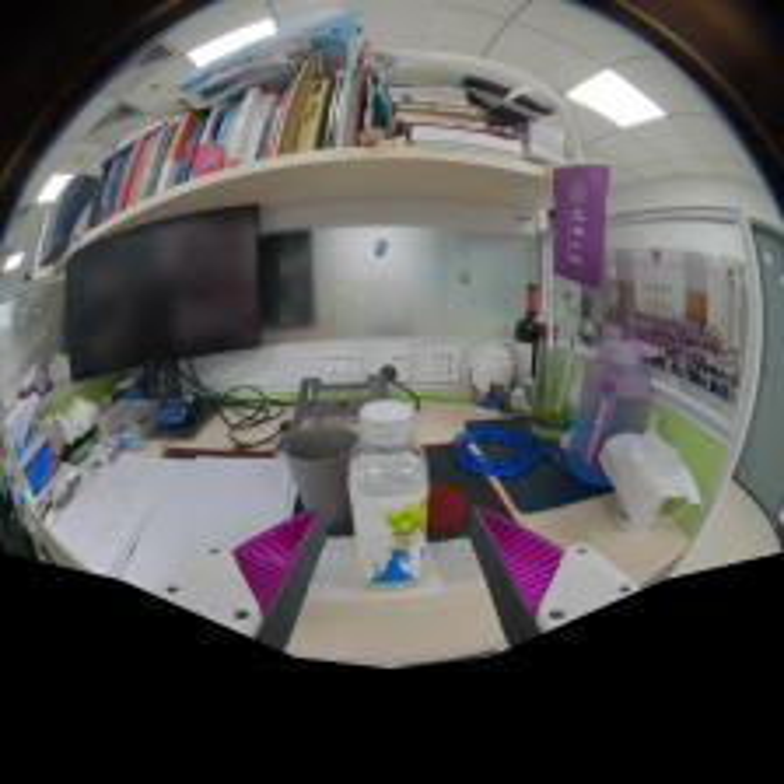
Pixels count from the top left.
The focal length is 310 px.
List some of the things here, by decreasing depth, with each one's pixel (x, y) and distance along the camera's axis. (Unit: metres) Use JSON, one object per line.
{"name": "wine bottle", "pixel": [526, 334], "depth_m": 0.622}
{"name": "blue cable coil", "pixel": [526, 449], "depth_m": 0.484}
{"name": "black mouse pad", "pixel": [547, 484], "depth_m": 0.391}
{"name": "black mouse pad", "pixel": [456, 491], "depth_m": 0.389}
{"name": "gray cup", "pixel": [316, 456], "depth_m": 0.368}
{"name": "white paper sheet", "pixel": [215, 502], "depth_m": 0.345}
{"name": "purple pennant", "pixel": [582, 194], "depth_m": 0.305}
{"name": "white paper sheet", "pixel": [337, 572], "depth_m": 0.263}
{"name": "clear plastic bottle", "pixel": [390, 484], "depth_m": 0.196}

